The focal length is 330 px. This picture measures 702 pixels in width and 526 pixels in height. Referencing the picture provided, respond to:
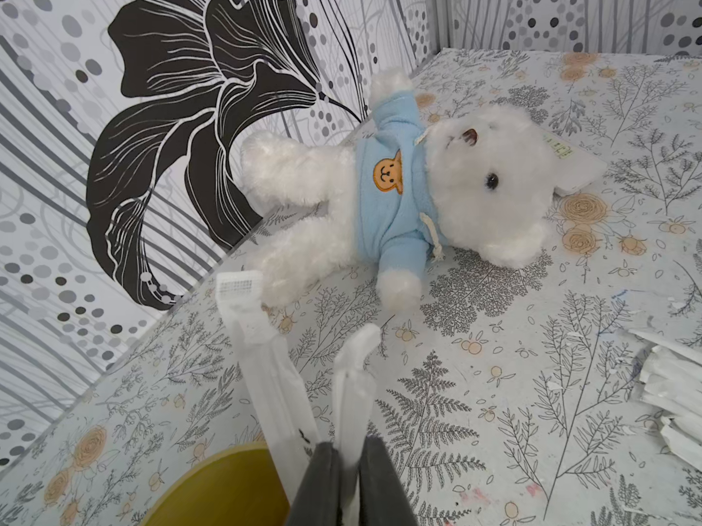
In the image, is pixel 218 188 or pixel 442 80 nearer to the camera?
pixel 218 188

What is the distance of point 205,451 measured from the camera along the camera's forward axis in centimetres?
30.6

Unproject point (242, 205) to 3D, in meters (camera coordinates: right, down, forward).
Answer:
(-0.161, -0.079, 0.487)

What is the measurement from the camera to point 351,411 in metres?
0.085

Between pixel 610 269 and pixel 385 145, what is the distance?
0.225 m

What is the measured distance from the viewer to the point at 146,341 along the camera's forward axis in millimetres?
410

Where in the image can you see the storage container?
(214, 497)

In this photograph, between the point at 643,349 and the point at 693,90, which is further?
the point at 693,90

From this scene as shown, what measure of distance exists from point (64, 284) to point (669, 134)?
0.683m

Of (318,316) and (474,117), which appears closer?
(474,117)

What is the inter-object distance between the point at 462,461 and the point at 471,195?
194 mm

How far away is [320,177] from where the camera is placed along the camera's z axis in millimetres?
348

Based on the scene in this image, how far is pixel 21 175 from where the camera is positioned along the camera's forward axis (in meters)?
0.313

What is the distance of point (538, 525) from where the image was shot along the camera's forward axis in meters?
0.213

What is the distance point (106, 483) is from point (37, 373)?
0.533 feet

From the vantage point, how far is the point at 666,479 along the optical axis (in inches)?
8.23

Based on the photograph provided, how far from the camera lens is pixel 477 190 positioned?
0.906ft

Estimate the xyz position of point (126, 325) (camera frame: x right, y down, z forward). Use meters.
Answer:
(-0.296, 0.077, 0.428)
